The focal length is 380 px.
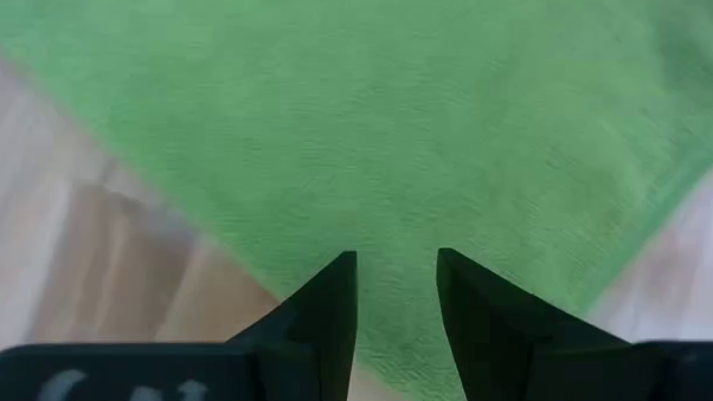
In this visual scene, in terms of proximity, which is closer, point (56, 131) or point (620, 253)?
point (56, 131)

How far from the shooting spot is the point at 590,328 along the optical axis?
6.1 cm

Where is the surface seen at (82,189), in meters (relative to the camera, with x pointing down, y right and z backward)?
(-0.003, -0.085, -0.118)

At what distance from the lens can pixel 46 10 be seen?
0.392 feet

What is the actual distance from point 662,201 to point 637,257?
0.03 meters

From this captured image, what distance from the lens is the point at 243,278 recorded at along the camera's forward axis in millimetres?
124

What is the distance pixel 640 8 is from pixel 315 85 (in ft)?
0.43

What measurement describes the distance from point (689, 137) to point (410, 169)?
0.12 m

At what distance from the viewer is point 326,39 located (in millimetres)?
131

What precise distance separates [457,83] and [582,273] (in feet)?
0.28

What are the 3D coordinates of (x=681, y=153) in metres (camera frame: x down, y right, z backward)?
(-0.019, 0.128, -0.149)

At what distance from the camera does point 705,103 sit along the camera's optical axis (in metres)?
0.15

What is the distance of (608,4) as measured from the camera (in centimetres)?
14.7

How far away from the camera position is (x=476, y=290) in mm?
77

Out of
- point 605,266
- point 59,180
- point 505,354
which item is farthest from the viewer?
point 605,266

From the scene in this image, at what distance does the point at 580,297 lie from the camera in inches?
5.50

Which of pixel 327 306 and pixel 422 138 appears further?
pixel 422 138

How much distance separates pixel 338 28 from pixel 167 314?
0.11 meters

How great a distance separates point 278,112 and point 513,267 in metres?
0.10

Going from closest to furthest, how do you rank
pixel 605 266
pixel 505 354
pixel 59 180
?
pixel 505 354 < pixel 59 180 < pixel 605 266

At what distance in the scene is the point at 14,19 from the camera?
11.8 centimetres

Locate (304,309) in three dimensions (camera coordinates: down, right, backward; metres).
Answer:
(0.020, -0.009, -0.069)

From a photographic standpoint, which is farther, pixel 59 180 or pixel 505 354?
pixel 59 180
